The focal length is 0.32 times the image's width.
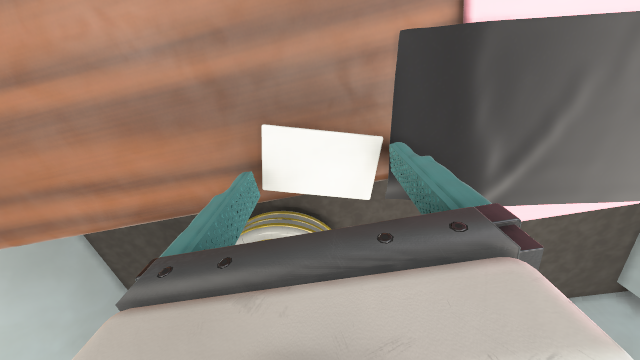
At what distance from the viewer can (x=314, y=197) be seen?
106.2 cm

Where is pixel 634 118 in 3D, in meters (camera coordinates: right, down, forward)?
(0.233, -0.046, 0.169)

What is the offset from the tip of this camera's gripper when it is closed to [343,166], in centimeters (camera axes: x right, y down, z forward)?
(1.9, -0.5, 1.1)

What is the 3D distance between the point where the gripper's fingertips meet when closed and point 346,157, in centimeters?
2.5

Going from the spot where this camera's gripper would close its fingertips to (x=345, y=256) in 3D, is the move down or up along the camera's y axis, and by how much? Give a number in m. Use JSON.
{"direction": "down", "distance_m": 0.028}

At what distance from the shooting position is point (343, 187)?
0.205 m

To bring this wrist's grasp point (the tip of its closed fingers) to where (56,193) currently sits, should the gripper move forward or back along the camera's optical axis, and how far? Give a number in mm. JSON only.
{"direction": "forward", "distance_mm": 32}

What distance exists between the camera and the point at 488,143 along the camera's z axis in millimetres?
177

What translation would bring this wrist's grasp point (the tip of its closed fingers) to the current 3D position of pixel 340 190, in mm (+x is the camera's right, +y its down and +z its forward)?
(17, 17, 20)

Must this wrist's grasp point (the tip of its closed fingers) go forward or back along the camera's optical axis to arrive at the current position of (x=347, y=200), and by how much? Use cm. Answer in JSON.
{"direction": "forward", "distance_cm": 88.0}

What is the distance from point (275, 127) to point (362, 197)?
0.098 metres

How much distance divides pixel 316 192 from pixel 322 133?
54 mm

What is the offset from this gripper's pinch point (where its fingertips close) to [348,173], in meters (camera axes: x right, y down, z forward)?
(0.024, 0.001, 0.013)

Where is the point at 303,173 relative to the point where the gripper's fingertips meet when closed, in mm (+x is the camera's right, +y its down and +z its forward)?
(-16, 1, 14)

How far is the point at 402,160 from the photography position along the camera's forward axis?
5.73 inches

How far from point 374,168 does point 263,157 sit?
0.096m

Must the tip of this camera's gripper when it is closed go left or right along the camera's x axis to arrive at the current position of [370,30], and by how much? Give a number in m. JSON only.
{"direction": "right", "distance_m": 0.034}

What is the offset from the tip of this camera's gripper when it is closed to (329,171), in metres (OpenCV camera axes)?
(0.007, 0.000, 0.013)

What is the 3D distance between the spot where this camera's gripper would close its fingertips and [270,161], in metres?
0.046

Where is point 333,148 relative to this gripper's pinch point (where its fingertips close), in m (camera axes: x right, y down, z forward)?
(0.010, -0.019, 0.004)
